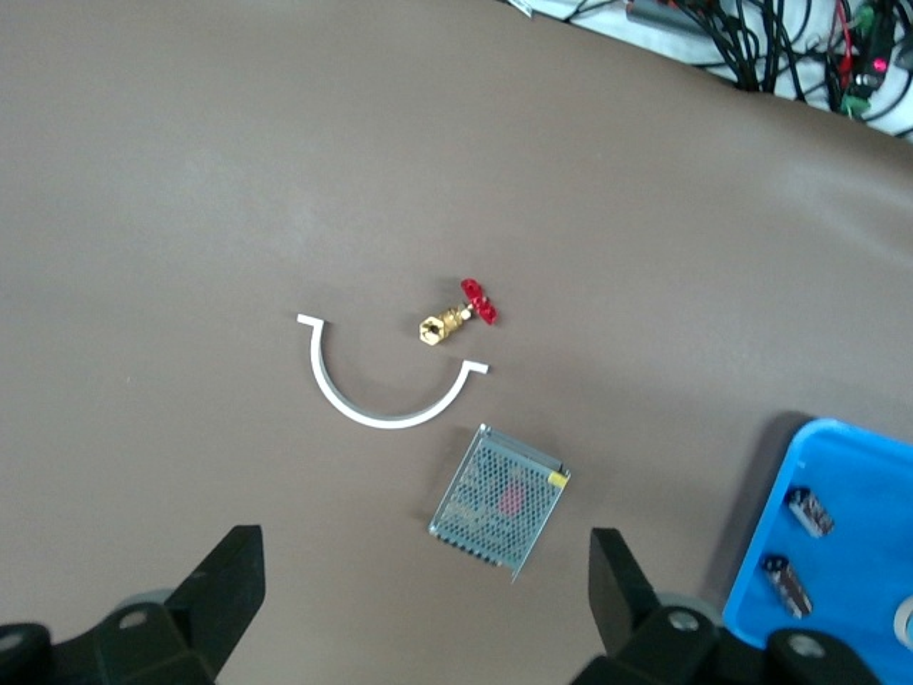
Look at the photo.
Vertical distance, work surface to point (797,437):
3.1 centimeters.
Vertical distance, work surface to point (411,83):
0.0 centimeters.
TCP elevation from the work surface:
42.0 centimeters.
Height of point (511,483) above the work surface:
3.7 centimeters.
